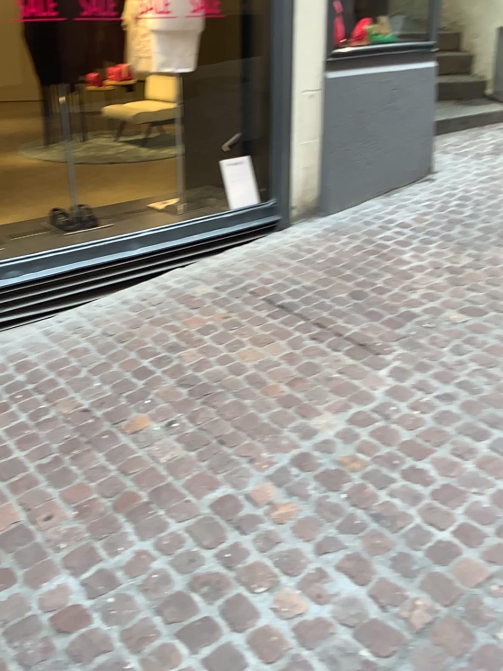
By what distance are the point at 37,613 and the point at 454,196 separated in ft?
12.1

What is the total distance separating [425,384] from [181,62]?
237 cm

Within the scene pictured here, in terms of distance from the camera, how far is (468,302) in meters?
3.48

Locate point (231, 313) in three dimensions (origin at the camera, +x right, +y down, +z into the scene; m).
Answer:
(-0.09, -0.10, 3.52)

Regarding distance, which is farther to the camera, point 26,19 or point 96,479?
point 26,19

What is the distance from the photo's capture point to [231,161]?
4.49 metres

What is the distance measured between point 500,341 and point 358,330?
0.58 meters

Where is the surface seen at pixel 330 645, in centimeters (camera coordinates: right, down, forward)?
(19, 76, 190)

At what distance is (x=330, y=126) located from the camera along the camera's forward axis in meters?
4.56

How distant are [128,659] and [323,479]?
842 millimetres

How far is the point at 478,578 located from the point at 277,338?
1.47m

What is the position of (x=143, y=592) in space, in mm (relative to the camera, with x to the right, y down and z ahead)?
(-294, 692, 2067)

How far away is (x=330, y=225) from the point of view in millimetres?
4470

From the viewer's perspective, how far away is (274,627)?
1.95m

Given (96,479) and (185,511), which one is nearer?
(185,511)

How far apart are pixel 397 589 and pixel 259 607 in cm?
37

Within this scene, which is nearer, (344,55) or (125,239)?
(125,239)

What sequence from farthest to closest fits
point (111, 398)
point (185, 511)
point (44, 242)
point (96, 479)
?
point (44, 242), point (111, 398), point (96, 479), point (185, 511)

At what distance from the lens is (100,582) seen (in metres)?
2.10

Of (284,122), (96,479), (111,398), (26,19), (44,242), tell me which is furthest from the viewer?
(284,122)

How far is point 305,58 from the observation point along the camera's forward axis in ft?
13.8

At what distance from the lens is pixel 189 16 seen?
12.8 ft

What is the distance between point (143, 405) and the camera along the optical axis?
289cm
